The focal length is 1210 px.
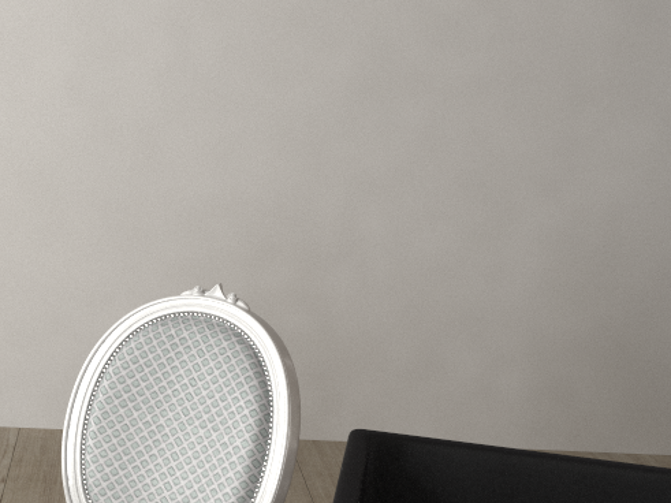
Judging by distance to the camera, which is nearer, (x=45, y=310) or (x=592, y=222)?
(x=45, y=310)

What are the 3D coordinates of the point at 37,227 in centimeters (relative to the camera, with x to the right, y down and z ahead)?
(-84, -7, 345)

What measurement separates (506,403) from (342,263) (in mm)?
697

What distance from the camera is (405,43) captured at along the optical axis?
3524 mm

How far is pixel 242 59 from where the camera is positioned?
3455 millimetres

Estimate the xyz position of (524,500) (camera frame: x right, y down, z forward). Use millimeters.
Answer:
(294, 388, 1898)

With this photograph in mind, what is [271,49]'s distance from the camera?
11.4 feet

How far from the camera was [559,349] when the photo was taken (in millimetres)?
3783

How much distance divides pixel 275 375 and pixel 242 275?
1.94 meters

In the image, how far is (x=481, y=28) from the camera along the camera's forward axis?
11.7 ft

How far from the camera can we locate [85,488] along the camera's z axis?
173 cm

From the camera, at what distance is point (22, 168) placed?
11.2 ft

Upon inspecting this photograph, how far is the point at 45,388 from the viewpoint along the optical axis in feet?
11.6

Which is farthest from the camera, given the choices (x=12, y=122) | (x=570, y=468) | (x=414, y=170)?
(x=414, y=170)

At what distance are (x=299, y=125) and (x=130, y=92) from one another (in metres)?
0.49

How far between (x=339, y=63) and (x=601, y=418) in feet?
4.62

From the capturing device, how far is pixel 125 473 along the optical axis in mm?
1703

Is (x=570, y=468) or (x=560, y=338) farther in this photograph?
(x=560, y=338)

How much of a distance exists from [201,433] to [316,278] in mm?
1953

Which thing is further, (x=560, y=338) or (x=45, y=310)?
(x=560, y=338)

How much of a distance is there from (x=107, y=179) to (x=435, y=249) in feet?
3.24

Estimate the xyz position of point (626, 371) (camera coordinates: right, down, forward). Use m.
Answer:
(0.92, 0.38, 3.84)

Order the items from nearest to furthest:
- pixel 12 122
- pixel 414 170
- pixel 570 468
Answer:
pixel 570 468, pixel 12 122, pixel 414 170
